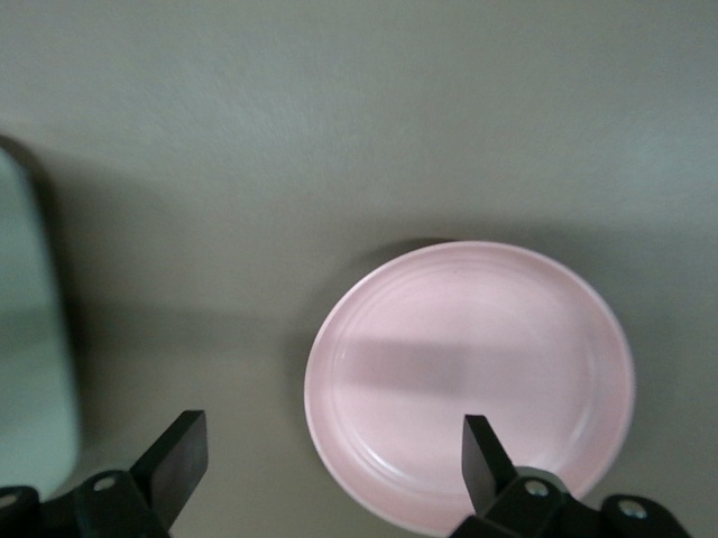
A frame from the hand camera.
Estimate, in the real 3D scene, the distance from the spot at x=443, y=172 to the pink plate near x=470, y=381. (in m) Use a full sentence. As the crow flies, the spot at x=443, y=172 to the pink plate near x=470, y=381 is 0.133 m.
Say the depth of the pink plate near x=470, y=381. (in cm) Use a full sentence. The depth of the pink plate near x=470, y=381 is 27.9 cm.
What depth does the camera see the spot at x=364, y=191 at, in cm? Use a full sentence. The camera is separated from the spot at x=364, y=191 by 26.1 cm.
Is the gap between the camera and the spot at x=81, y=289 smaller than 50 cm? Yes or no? Yes
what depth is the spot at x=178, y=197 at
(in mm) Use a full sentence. The depth of the spot at x=178, y=197 is 267 mm.
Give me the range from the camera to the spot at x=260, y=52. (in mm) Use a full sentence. Relative to the camera, the spot at x=260, y=52 sits at a depth of 248 mm.
